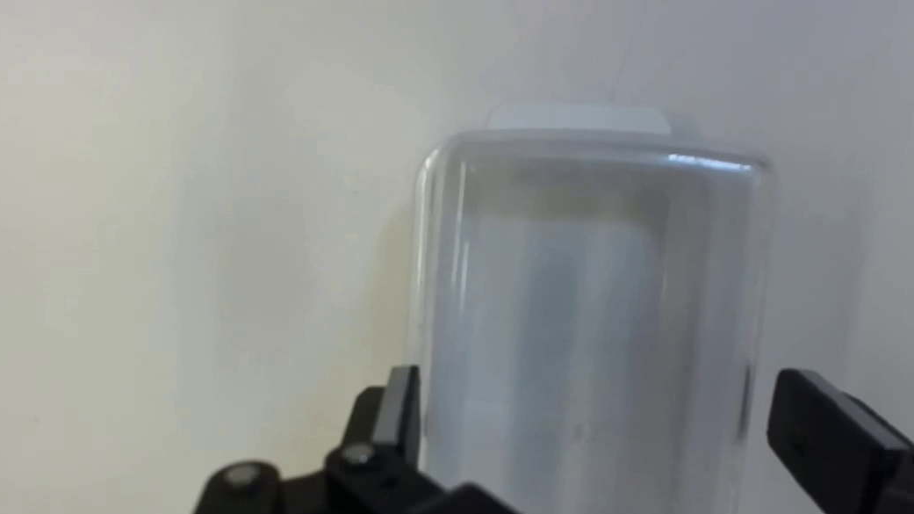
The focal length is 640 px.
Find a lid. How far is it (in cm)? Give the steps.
Location: (594, 227)
Endpoints: (413, 314), (756, 332)
Size in pixels = √((756 - 413)² + (332 - 314)²) = 343 px
Physical size ≈ 12.2 cm
Depth = focal length · physical size / size in pixels = 640 · 12.2 / 343 = 22.8 cm
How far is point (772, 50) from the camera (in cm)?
21.4
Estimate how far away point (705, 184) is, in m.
0.220
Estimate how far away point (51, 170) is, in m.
0.233
